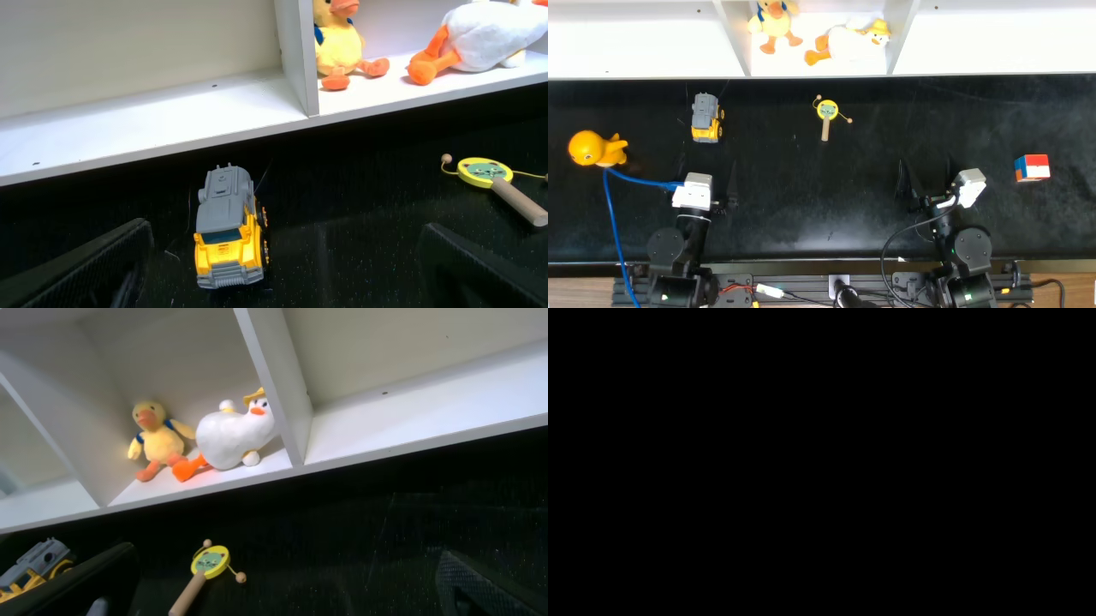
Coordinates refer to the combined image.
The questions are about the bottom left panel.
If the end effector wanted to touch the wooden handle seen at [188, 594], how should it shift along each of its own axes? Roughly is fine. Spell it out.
four inches left, then eight inches down, then five inches forward

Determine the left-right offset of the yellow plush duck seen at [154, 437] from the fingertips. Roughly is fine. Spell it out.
eight inches left

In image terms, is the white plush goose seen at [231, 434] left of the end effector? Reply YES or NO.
YES

